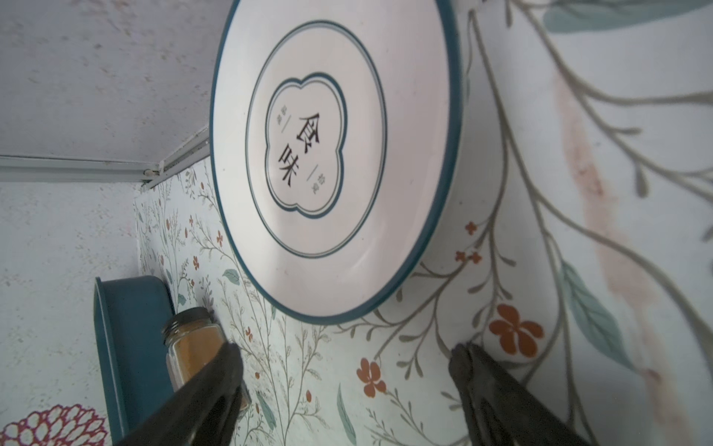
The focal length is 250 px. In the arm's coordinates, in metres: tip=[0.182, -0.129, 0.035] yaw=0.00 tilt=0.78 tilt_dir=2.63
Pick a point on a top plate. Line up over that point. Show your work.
Top plate: at (338, 107)
Spot straight below the gripper: (394, 324)
Gap right in the image ~ -0.029 m
Gap up in the image ~ 0.096 m
Image right, in the arm's axes = (cos(yaw), sin(yaw)) = (cos(0.00), sin(0.00)) = (1.000, 0.000)
Image up, in the arm's axes = (-sin(yaw), cos(yaw)) = (0.000, 1.000)
Move = gap right * image right + gap up * image up = -0.029 * (1.000, 0.000) + 0.096 * (0.000, 1.000) = (-0.029, 0.096) m
New position = tip + move = (0.182, -0.129) + (-0.029, 0.096) = (0.153, -0.033) m
Length of the move = sqrt((-0.029)**2 + 0.096**2) = 0.100 m
Lined up before moving (within 0.02 m)? 0.100 >= 0.02, so no
